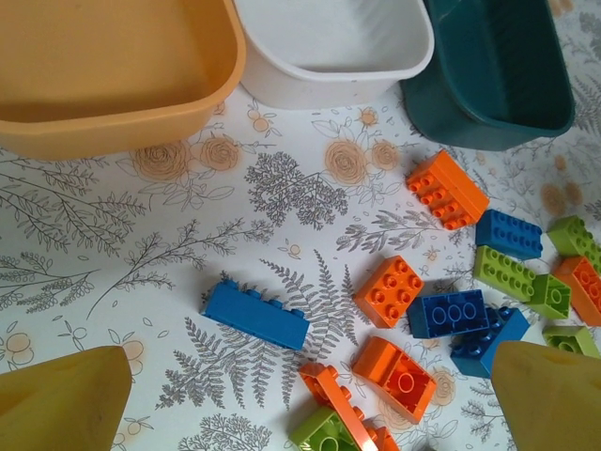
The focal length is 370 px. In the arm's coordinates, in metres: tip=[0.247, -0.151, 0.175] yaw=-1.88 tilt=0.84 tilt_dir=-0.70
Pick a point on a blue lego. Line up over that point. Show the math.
Blue lego: pixel (264, 319)
Going straight down, the gripper lands at: (212, 349)
Error right in the image ≈ 0.024 m
Error up in the image ≈ 0.016 m
Image right, in the arm's axes = (cos(yaw), sin(yaw)) = (cos(-1.88), sin(-1.88)) = (-0.304, -0.953)
Image up, in the arm's axes = (-sin(yaw), cos(yaw)) = (0.953, -0.304)
Move = error right · image right + error up · image up = 0.024 · (-0.304, -0.953) + 0.016 · (0.953, -0.304) = (0.008, -0.028) m
Target = tip + move = (0.247, -0.151) + (0.008, -0.028) = (0.255, -0.179) m
Length of the move = √(0.008² + (-0.028)²) = 0.029 m
Lined up before moving (within 0.02 m)? 0.029 ≥ 0.02, so no
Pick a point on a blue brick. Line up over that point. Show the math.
Blue brick: pixel (514, 237)
Going straight down, the gripper lands at: (212, 349)
Error right in the image ≈ 0.265 m
Error up in the image ≈ 0.093 m
Image right, in the arm's axes = (cos(yaw), sin(yaw)) = (cos(-1.88), sin(-1.88)) = (-0.304, -0.953)
Image up, in the arm's axes = (-sin(yaw), cos(yaw)) = (0.953, -0.304)
Move = error right · image right + error up · image up = 0.265 · (-0.304, -0.953) + 0.093 · (0.953, -0.304) = (0.008, -0.281) m
Target = tip + move = (0.247, -0.151) + (0.008, -0.281) = (0.255, -0.432) m
Length of the move = √(0.008² + (-0.281)²) = 0.281 m
Lined up before moving (within 0.02 m)? 0.281 ≥ 0.02, so no
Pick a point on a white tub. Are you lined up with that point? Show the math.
White tub: pixel (322, 54)
Going straight down, the gripper lands at: (212, 349)
Error right in the image ≈ 0.079 m
Error up in the image ≈ 0.249 m
Image right, in the arm's axes = (cos(yaw), sin(yaw)) = (cos(-1.88), sin(-1.88)) = (-0.304, -0.953)
Image up, in the arm's axes = (-sin(yaw), cos(yaw)) = (0.953, -0.304)
Move = error right · image right + error up · image up = 0.079 · (-0.304, -0.953) + 0.249 · (0.953, -0.304) = (0.213, -0.151) m
Target = tip + move = (0.247, -0.151) + (0.213, -0.151) = (0.460, -0.302) m
Length of the move = √(0.213² + (-0.151)²) = 0.261 m
Lined up (within 0.02 m)? 0.261 ≥ 0.02, so no
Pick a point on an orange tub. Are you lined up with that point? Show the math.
Orange tub: pixel (103, 75)
Going straight down, the gripper lands at: (212, 349)
Error right in the image ≈ -0.087 m
Error up in the image ≈ 0.178 m
Image right, in the arm's axes = (cos(yaw), sin(yaw)) = (cos(-1.88), sin(-1.88)) = (-0.304, -0.953)
Image up, in the arm's axes = (-sin(yaw), cos(yaw)) = (0.953, -0.304)
Move = error right · image right + error up · image up = -0.087 · (-0.304, -0.953) + 0.178 · (0.953, -0.304) = (0.196, 0.029) m
Target = tip + move = (0.247, -0.151) + (0.196, 0.029) = (0.443, -0.122) m
Length of the move = √(0.196² + 0.029²) = 0.198 m
Lined up (within 0.02 m)? 0.198 ≥ 0.02, so no
